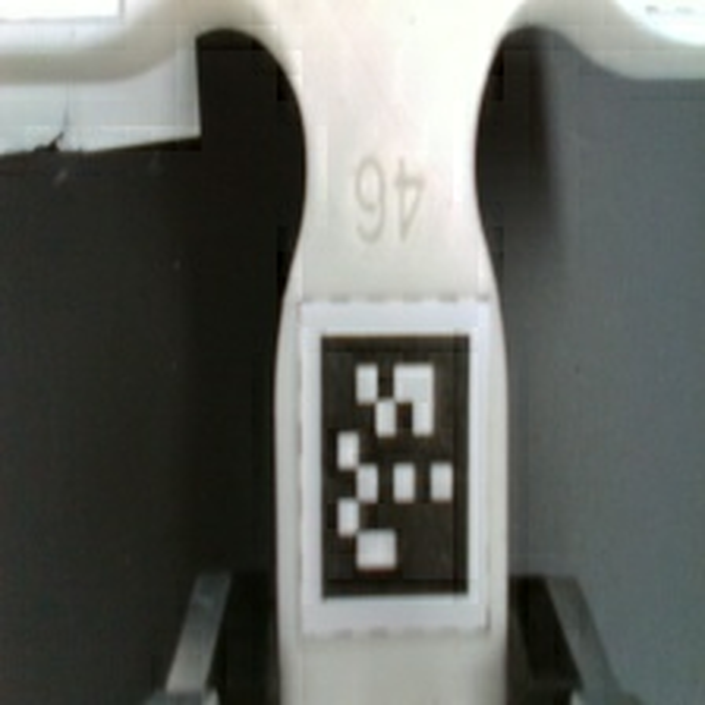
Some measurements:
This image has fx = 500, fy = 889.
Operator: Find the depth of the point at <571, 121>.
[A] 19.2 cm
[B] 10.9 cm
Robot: B
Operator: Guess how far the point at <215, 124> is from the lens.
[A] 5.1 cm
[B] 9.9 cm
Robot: B
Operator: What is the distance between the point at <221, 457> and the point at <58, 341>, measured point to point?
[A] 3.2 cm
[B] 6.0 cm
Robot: A
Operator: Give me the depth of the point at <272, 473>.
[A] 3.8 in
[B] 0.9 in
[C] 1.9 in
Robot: A
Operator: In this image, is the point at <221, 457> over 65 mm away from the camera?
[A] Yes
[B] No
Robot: A
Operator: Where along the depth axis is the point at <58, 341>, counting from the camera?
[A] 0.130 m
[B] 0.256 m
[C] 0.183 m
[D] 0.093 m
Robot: D
